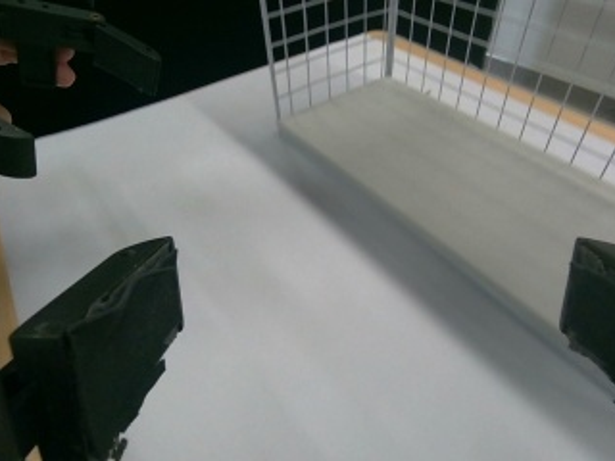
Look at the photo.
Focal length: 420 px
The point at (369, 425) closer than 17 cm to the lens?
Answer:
No
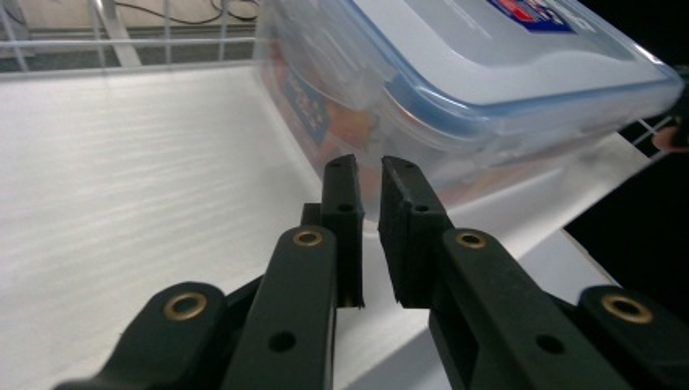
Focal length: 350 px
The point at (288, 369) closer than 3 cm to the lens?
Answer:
No
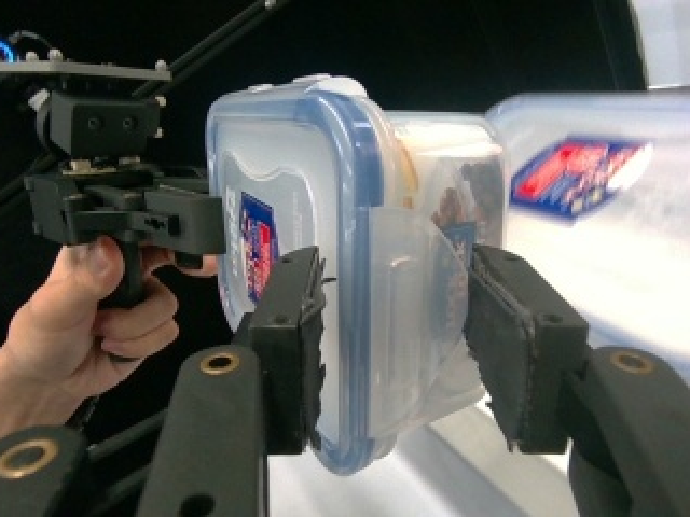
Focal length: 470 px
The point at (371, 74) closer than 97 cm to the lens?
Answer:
No
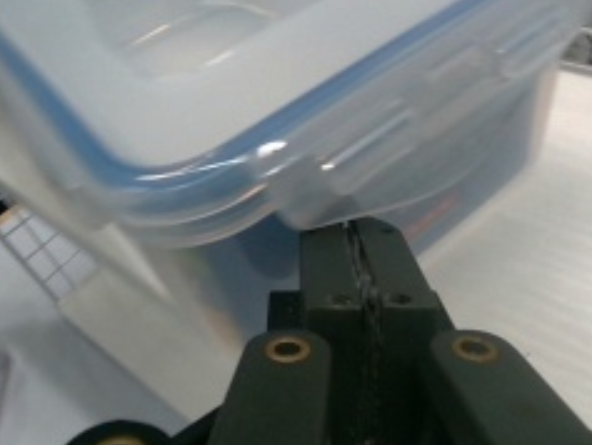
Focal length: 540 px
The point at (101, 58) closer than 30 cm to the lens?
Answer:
Yes
